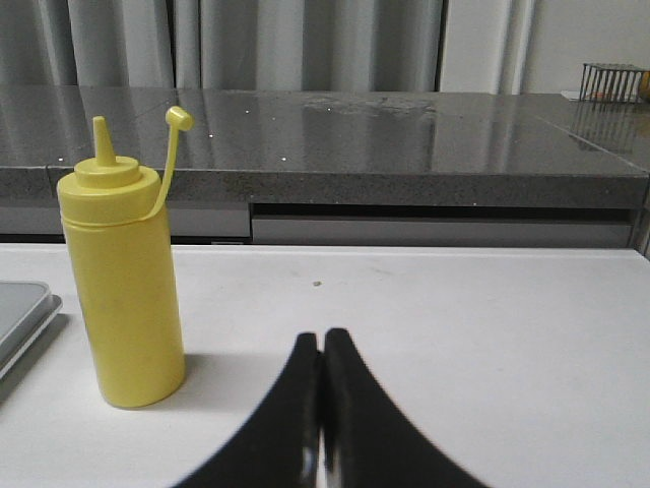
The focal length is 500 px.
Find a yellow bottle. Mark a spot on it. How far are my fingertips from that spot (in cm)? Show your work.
Where the fingertips would meet: pixel (334, 369), depth ≈ 11.7 cm
Yellow bottle: pixel (114, 212), depth ≈ 30.1 cm
Ahead = object depth − fingertip depth = 30.1 − 11.7 = 18.4 cm
Right of the fingertips ≈ -12.7 cm
Down from the fingertips ≈ -4.3 cm
Total distance = √(ahead² + right² + down²) = √(18.4² + (-12.7)² + (-4.3)²) = 22.8 cm
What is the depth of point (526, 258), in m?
0.589
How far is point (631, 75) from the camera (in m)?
1.072
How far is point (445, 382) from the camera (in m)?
0.391
